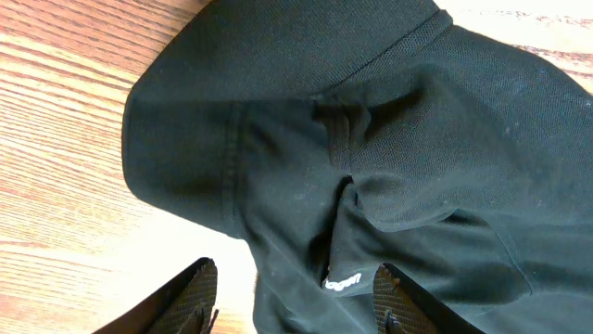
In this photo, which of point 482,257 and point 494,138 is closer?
point 494,138

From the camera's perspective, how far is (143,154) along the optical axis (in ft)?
0.595

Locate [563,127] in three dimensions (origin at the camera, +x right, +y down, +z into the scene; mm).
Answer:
(151, -23, 169)

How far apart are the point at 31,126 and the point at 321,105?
177mm

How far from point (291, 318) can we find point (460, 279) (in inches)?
5.45

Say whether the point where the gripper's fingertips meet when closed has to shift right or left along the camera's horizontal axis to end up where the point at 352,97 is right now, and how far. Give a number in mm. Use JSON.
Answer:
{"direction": "right", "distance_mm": 31}

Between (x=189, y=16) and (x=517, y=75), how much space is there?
0.563 feet

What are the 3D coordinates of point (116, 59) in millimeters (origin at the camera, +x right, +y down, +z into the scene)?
(-98, -58, 161)

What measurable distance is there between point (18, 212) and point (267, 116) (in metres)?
0.202

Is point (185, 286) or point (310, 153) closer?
point (185, 286)

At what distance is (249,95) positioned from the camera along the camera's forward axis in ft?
0.530

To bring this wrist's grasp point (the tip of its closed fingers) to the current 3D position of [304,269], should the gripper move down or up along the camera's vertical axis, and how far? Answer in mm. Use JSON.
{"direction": "down", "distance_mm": 38}

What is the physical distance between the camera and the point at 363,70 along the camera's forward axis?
15.3 cm

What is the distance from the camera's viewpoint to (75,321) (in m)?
0.291

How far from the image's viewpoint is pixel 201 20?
14.5 cm

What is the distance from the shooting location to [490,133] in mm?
164

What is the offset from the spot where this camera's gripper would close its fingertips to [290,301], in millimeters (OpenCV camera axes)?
(-5, 72, 141)

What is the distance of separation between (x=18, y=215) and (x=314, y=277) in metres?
0.222

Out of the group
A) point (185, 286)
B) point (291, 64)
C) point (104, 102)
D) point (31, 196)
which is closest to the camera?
point (185, 286)

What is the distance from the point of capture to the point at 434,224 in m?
0.203

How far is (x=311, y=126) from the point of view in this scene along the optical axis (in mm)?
177

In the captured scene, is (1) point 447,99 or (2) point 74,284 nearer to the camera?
(1) point 447,99

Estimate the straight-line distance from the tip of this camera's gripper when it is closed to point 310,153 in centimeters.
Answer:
9.6

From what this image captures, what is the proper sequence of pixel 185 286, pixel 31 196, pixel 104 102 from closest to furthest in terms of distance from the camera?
pixel 185 286, pixel 104 102, pixel 31 196

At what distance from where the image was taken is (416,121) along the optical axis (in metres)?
0.155

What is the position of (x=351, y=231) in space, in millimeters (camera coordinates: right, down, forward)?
(36, 43, 203)

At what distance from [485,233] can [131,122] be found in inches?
9.58
